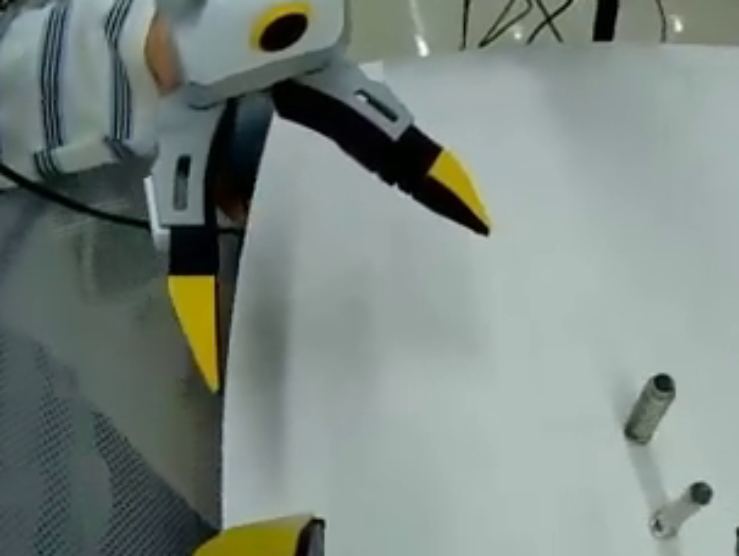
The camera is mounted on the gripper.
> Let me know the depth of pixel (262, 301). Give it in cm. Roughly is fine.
36 centimetres
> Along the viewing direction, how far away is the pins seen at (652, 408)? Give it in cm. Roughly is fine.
21 centimetres
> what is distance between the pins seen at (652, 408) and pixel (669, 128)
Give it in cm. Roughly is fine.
33 centimetres
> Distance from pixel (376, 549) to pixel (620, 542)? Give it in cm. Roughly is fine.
12 centimetres
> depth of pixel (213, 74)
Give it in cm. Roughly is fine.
20 centimetres
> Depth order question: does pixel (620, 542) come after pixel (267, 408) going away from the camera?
No
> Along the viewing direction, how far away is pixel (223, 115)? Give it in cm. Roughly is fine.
23 centimetres
